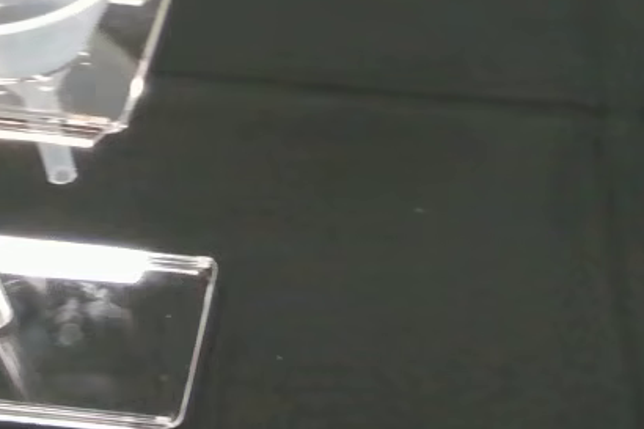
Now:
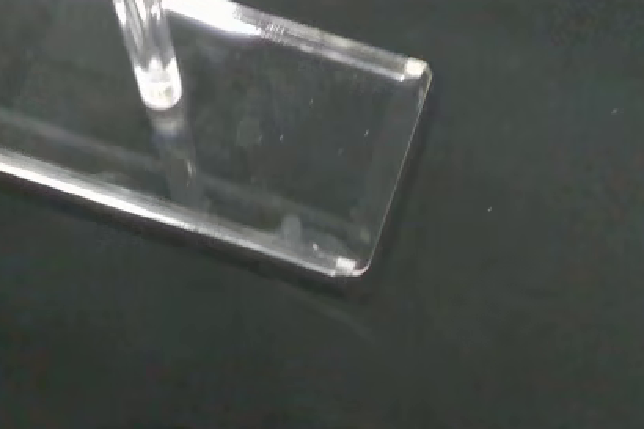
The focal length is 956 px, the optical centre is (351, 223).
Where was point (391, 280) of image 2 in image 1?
[202, 428]
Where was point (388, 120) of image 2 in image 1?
[186, 305]
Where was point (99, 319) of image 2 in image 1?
out of view
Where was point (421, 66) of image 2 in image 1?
[208, 261]
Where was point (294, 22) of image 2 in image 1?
[98, 245]
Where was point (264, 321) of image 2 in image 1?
out of view
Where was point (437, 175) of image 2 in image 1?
[231, 340]
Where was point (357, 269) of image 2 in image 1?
[171, 423]
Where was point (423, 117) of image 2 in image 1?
[215, 298]
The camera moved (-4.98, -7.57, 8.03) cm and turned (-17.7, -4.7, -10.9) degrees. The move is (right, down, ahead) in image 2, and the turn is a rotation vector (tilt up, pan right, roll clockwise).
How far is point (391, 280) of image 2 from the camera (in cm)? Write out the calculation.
Same point in image 1: (202, 428)
Lens distortion: small
Without the rotation = (202, 428) rotated by (17.7, 4.7, 10.9) degrees = (276, 107)
Shift in y = 107 - 280 = -173 px
Pixels from centre = 107 - 223 = -116 px
Depth = (focal length * move down - pixels from centre * move ahead) / shift = (956 * (-7.57) - (-116) * 8.03) / (-173) = (-7236.92 - (-931.48)) / (-173) = -6305.44 / (-173) = 36.4 cm
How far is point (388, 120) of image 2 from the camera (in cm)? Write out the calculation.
Same point in image 1: (186, 305)
Lens distortion: small
Without the rotation = (186, 305) rotated by (17.7, 4.7, 10.9) degrees = (279, -18)
Shift in y = -18 - 120 = -138 px
Pixels from centre = -18 - 223 = -241 px
Depth = (focal length * move down - pixels from centre * move ahead) / shift = (956 * (-7.57) - (-241) * 8.03) / (-138) = (-7236.92 - (-1935.23)) / (-138) = -5301.69 / (-138) = 38.4 cm
